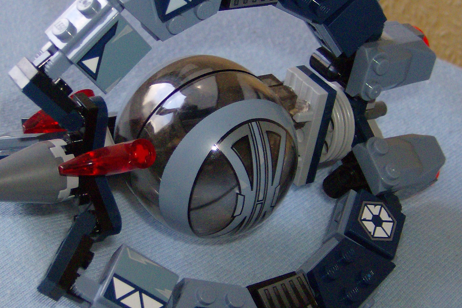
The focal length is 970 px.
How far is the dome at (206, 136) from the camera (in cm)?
26.6
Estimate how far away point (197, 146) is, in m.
0.242
